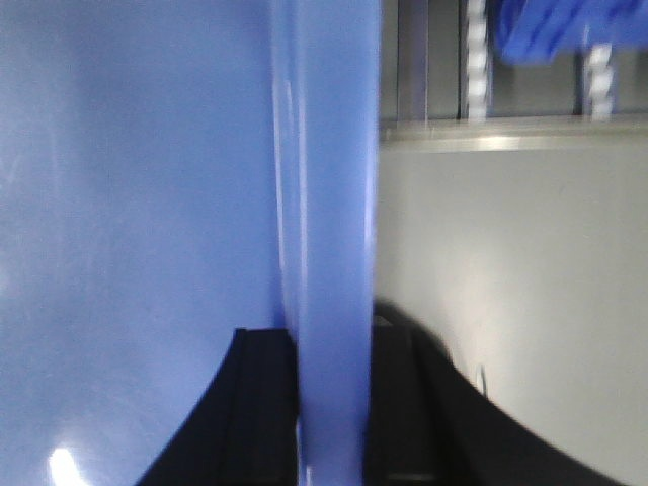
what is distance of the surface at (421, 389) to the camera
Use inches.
Approximately 3.6 inches.
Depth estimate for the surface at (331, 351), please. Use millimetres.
About 93 millimetres.
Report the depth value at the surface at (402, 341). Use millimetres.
Around 104 millimetres.
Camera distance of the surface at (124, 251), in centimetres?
Maybe 17.3 centimetres.
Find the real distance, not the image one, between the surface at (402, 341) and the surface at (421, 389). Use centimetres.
It's about 1.4 centimetres.
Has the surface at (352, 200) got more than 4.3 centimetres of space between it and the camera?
Yes
